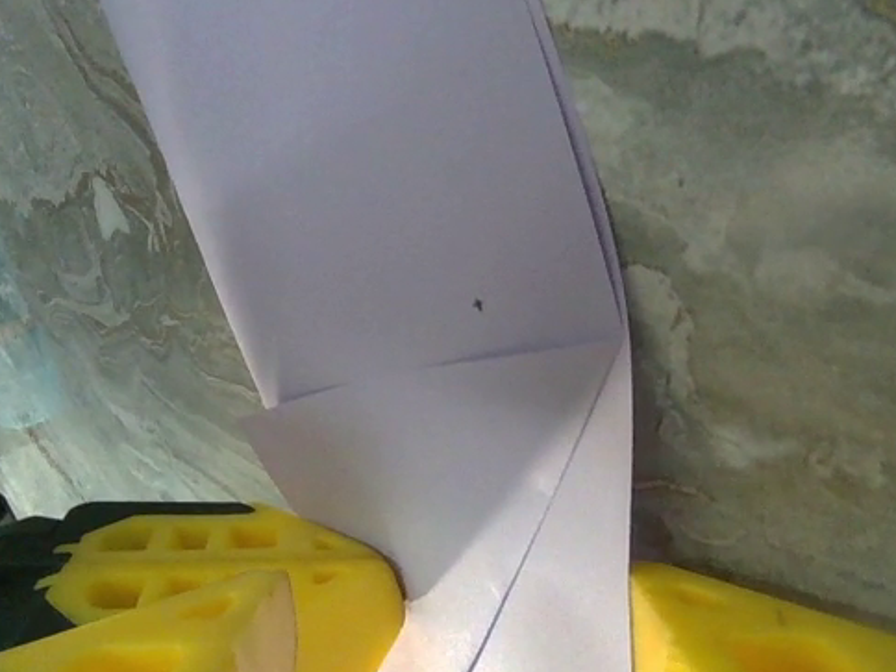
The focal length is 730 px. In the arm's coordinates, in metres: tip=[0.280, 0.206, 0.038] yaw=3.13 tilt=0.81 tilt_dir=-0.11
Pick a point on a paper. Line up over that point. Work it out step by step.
Paper: at (337, 47)
Spot straight below the gripper: (567, 519)
Error right in the picture ≈ -0.046 m
Error up in the picture ≈ 0.067 m
Picture right, in the arm's axes = (cos(yaw), sin(yaw)) = (cos(3.13), sin(3.13)) = (-1.000, 0.012)
Picture up, in the arm's axes = (-sin(yaw), cos(yaw)) = (-0.012, -1.000)
Move = error right · picture right + error up · picture up = -0.046 · (-1.000, 0.012) + 0.067 · (-0.012, -1.000) = (0.045, -0.068) m
New position = tip + move = (0.280, 0.206) + (0.045, -0.068) = (0.325, 0.138) m
Distance to move = √(0.045² + (-0.068)²) = 0.082 m
Lined up already (within 0.02 m)? 0.082 ≥ 0.02, so no
